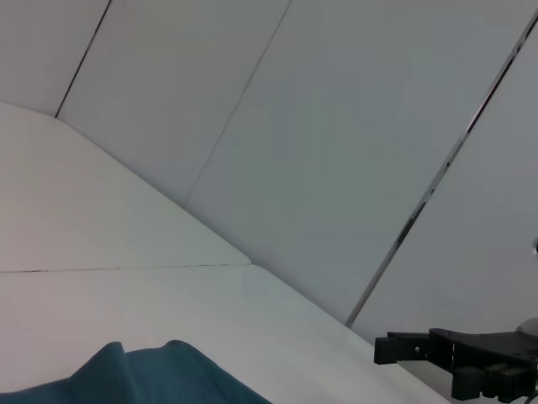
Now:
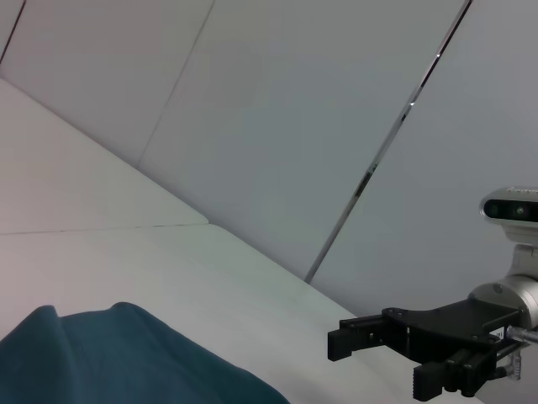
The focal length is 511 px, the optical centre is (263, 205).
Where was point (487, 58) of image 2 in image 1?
[532, 109]
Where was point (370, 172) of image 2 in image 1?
[413, 218]
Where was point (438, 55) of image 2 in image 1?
[484, 102]
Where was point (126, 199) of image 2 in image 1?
[175, 237]
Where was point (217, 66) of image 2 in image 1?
[264, 112]
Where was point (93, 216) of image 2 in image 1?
[146, 254]
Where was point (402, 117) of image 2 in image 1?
[447, 164]
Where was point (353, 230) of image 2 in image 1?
[396, 275]
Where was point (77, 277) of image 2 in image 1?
[133, 313]
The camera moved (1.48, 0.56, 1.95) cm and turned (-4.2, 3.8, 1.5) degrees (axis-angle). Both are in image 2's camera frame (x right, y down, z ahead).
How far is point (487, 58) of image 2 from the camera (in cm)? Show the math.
In image 1: (532, 109)
Lens distortion: small
Without the rotation = (532, 109) rotated by (4.2, -3.8, -1.5) degrees = (491, 67)
Shift in y = 67 - 58 = 9 px, too small to triangulate
Depth: about 74.6 cm
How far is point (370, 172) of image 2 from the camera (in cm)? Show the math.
In image 1: (413, 218)
Lens distortion: small
Without the rotation = (413, 218) rotated by (4.2, -3.8, -1.5) degrees = (377, 177)
Shift in x = 377 - 370 = 7 px, too small to triangulate
Depth: about 80.3 cm
